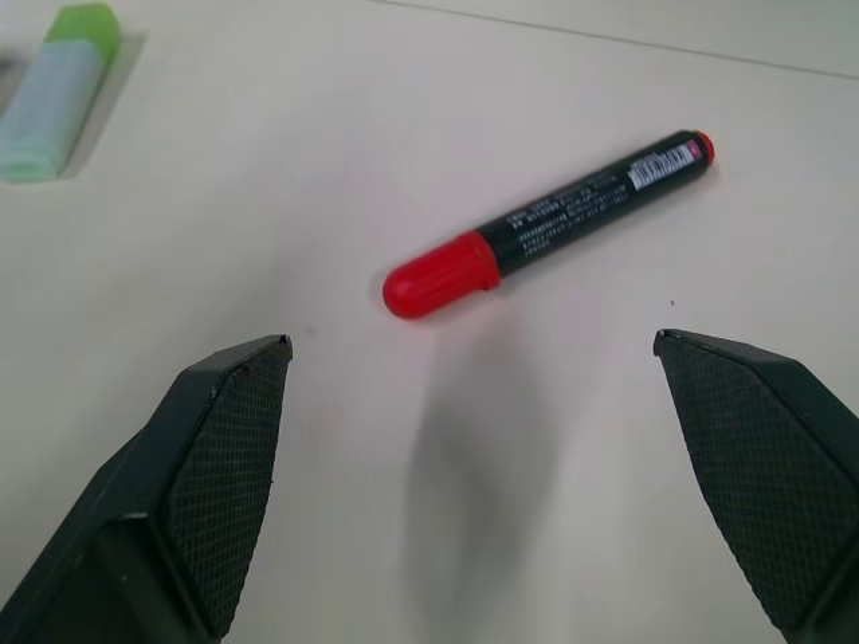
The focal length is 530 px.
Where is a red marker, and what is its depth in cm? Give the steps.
Location: (473, 262)
Opposite edges: (537, 200), (561, 247)
Size in pixels = √((561 − 537)² + (247 − 200)²) = 53 px
Physical size ≈ 1.7 cm
Distance = focal length × physical size ÷ size in pixels = 530 × 1.7 ÷ 53 = 17.0 cm
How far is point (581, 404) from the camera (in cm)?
14.5
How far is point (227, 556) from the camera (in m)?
0.068
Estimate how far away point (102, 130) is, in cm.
22.7
